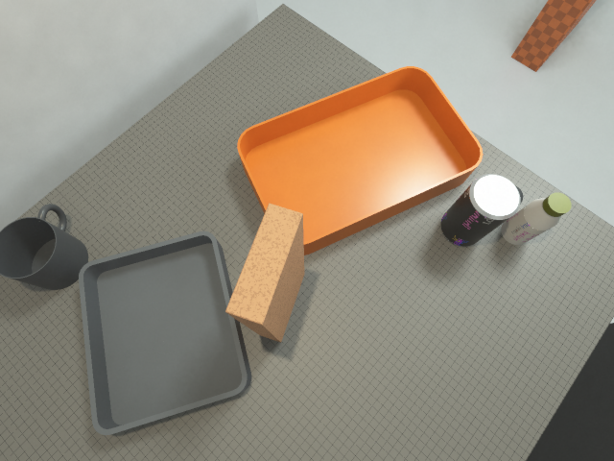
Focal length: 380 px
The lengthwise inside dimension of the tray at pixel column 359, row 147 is 34 cm.
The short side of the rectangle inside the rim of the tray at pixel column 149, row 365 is 19 cm.
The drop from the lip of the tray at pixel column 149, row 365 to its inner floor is 4 cm.
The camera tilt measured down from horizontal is 70 deg.
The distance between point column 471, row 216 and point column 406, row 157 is 18 cm.
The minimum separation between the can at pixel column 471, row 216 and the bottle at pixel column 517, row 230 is 3 cm.
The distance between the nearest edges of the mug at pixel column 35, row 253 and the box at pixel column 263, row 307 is 29 cm.
